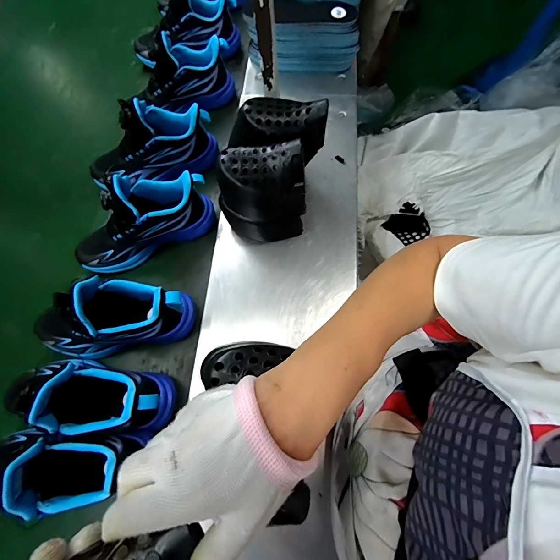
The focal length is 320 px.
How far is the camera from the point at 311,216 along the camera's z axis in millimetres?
550

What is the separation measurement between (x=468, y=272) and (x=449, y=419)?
0.346ft

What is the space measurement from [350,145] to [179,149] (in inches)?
12.27

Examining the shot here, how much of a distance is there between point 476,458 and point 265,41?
0.504 m

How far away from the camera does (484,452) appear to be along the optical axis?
18.0cm

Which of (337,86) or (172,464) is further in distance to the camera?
(337,86)

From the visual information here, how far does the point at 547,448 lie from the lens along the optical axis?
156 mm

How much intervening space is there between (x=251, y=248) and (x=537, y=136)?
0.830 m

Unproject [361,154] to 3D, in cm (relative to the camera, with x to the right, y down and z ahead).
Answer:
(21.2, -32.6, 83.0)

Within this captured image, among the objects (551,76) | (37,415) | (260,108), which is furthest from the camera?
(551,76)

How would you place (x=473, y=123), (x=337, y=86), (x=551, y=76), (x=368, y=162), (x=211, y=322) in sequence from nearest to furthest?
(x=211, y=322) < (x=337, y=86) < (x=368, y=162) < (x=473, y=123) < (x=551, y=76)

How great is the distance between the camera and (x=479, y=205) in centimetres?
81.1

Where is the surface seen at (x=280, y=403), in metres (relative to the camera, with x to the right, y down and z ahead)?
(0.000, 0.075, 0.195)

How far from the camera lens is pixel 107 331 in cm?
41.4

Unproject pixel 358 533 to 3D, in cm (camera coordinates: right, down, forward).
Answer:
(7.3, 23.7, 30.0)

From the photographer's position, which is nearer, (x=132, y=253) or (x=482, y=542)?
(x=482, y=542)

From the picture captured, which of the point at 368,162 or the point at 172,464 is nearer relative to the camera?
the point at 172,464

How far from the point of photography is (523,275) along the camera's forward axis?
207 mm

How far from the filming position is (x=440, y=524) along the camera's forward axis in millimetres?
197

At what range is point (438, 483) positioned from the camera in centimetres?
19.9

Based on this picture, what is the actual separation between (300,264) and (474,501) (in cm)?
38.8

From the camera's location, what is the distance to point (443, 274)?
0.260 meters

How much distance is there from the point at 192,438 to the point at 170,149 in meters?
0.511
